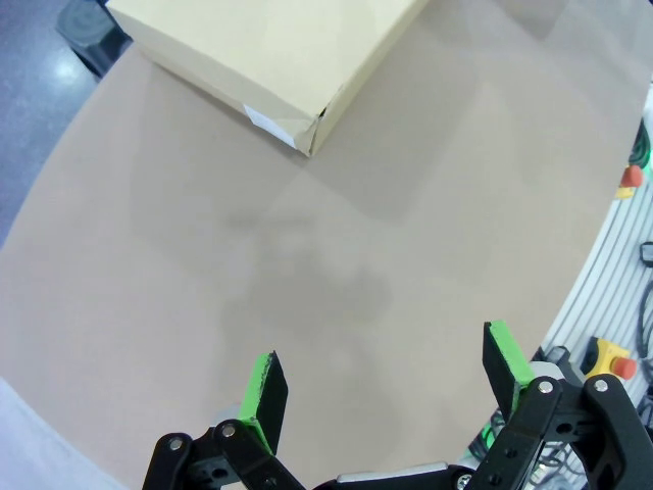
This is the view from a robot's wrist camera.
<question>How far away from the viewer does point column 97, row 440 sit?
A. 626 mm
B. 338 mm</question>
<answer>B</answer>
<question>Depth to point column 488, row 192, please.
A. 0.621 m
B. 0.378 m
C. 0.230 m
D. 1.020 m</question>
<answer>B</answer>
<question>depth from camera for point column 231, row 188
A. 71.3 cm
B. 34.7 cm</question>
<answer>B</answer>
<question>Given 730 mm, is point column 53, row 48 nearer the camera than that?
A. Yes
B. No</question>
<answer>B</answer>
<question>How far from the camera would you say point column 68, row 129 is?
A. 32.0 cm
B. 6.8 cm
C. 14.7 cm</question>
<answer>A</answer>
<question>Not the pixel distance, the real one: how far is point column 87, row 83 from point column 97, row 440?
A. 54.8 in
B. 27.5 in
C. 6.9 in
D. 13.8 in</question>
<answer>A</answer>
